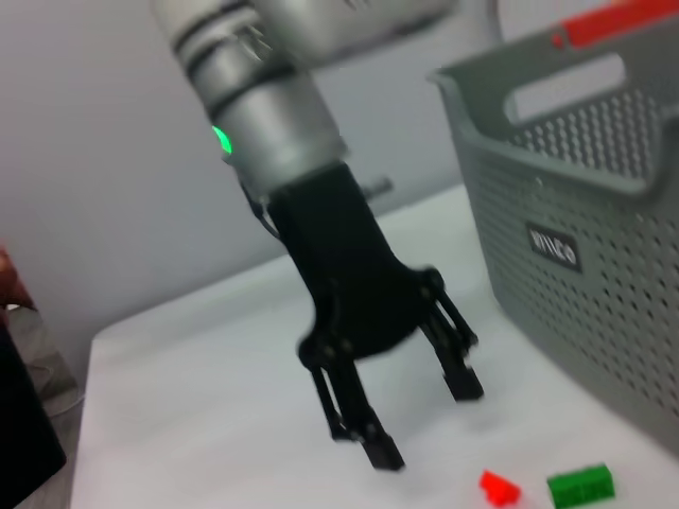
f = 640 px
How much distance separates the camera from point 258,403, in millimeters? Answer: about 524 mm
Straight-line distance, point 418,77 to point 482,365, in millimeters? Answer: about 476 mm
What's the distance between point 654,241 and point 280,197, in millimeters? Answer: about 185 mm
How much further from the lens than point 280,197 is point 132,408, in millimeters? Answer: about 232 mm
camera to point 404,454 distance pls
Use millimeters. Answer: about 415 mm
